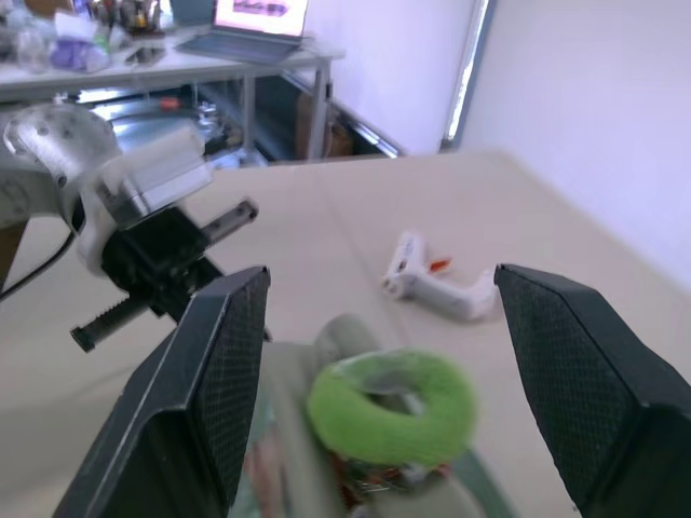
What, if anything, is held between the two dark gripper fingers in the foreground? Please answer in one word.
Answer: Nothing
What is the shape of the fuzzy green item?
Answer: The fuzzy green item is shaped like a ring.
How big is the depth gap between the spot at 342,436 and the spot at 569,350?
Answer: 126 mm
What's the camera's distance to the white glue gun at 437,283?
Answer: 485 mm
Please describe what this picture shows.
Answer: The picture shows two dark gripper fingers in the foreground above a light-coloured table that holds a fuzzy green item on a pale bag-like object and a white gun-shaped device, with a robotic arm to the left and a laptop on a cluttered table in the background.
